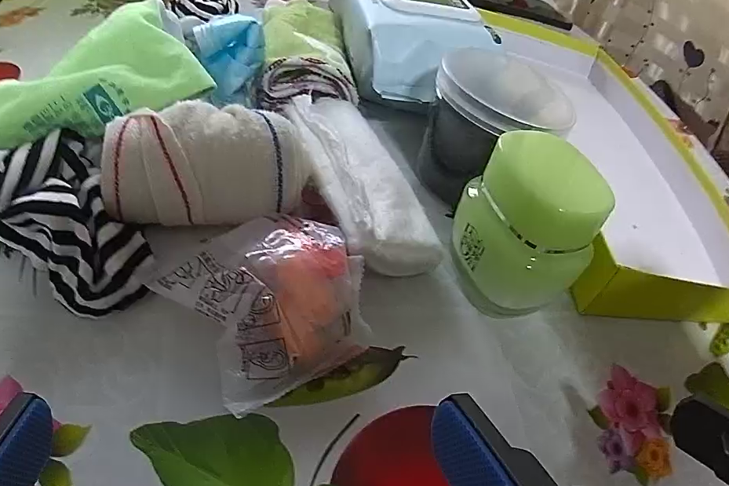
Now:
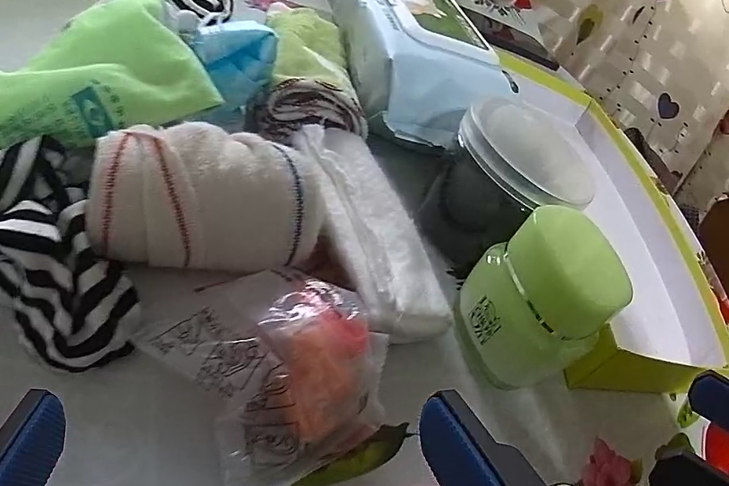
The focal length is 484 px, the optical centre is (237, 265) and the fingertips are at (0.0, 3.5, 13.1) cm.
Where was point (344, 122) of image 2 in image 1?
[335, 91]
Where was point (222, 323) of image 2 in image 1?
[219, 262]
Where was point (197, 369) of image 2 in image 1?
[195, 298]
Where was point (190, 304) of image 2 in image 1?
[194, 251]
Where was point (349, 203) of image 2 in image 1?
[333, 155]
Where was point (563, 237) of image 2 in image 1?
[534, 158]
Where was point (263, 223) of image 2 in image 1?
[249, 175]
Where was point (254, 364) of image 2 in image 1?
[242, 289]
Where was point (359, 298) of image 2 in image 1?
[340, 230]
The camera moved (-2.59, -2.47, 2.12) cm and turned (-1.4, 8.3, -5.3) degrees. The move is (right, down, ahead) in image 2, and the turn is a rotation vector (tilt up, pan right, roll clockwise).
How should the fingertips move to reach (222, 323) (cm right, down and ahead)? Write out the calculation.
Same point in image 1: (219, 262)
Lens distortion: small
With the camera's turn undone = (219, 262) rotated by (1.4, -8.3, 5.3) degrees = (149, 245)
Parallax in y = 245 − 323 = -78 px
Pixels from centre = 245 − 265 = -20 px
Depth = (focal length × move down − pixels from centre × move ahead) ÷ parallax = (484 × (-2.47) − (-20) × 2.12) ÷ (-78) = (-1195.48 − (-42.4)) ÷ (-78) = -1153.08 ÷ (-78) = 14.8 cm
Right of the camera = (x − centre x) × depth ÷ focal length = (222 − 237) × 14.8 ÷ 484 = -0.5 cm
Down from the camera = (y − centre y) × depth ÷ focal length = (323 − 265) × 14.8 ÷ 484 = 1.8 cm
From the fingertips = (right, down, depth) − fingertips = (-0.5, 1.8, 14.8) − (0.0, 3.5, 13.1) = (-0.5, -1.7, 1.7) cm
Is that point where the fingertips would close? no
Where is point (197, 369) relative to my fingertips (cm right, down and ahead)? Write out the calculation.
Same point in image 1: (195, 298)
Lens distortion: small
With the camera's turn undone = (195, 298) rotated by (1.4, -8.3, 5.3) degrees = (121, 279)
Parallax in y = 279 − 369 = -90 px
Pixels from centre = 279 − 265 = 14 px
Depth = (focal length × move down − pixels from centre × move ahead) ÷ parallax = (484 × (-2.47) − 14 × 2.12) ÷ (-90) = (-1195.48 − 29.68) ÷ (-90) = -1225.16 ÷ (-90) = 13.6 cm
Right of the camera = (x − centre x) × depth ÷ focal length = (197 − 237) × 13.6 ÷ 484 = -1.1 cm
Down from the camera = (y − centre y) × depth ÷ focal length = (369 − 265) × 13.6 ÷ 484 = 2.9 cm
From the fingertips = (right, down, depth) − fingertips = (-1.1, 2.9, 13.6) − (0.0, 3.5, 13.1) = (-1.1, -0.6, 0.5) cm
Is that point where the fingertips would close? maybe
